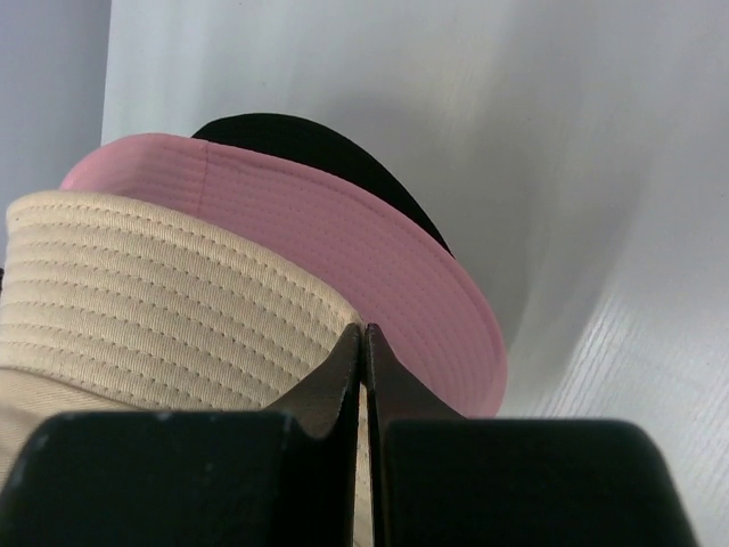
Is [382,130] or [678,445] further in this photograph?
[382,130]

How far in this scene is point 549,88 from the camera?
289 millimetres

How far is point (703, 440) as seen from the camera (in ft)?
0.830

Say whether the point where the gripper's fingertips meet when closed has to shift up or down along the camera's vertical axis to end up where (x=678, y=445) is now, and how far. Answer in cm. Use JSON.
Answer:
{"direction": "down", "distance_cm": 8.7}

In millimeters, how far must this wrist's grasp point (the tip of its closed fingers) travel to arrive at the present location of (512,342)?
198

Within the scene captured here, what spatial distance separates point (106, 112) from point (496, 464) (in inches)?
27.88

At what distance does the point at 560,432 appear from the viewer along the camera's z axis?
0.113 feet

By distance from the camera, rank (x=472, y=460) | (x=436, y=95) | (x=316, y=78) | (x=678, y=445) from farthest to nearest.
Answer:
(x=316, y=78), (x=436, y=95), (x=678, y=445), (x=472, y=460)

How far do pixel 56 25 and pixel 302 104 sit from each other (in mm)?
447

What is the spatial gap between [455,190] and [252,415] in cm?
31.6

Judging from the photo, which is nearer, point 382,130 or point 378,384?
point 378,384

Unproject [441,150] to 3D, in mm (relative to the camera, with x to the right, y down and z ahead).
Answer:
(58, -89, 337)

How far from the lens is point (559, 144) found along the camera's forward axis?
0.287m

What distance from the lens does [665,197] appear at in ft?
0.830

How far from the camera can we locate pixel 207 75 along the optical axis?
47.7cm

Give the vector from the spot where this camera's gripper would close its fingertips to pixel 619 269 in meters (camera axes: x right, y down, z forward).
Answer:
(0.155, -0.017, 0.119)

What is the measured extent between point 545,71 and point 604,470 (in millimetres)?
311

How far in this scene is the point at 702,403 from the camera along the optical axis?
0.250 m

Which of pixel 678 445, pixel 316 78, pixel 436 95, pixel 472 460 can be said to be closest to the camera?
pixel 472 460

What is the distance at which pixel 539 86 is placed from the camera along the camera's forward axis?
0.293m

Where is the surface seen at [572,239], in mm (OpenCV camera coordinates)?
(132, -19, 284)

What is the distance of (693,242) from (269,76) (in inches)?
14.58

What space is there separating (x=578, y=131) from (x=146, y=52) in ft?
1.639

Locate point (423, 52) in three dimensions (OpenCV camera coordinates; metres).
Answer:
(0.045, -0.163, 0.338)

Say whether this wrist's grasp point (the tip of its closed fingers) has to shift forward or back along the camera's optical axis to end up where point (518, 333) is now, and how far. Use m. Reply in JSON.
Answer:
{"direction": "forward", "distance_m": 0.161}

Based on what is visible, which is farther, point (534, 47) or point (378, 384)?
point (534, 47)

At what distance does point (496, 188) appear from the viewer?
31.3 centimetres
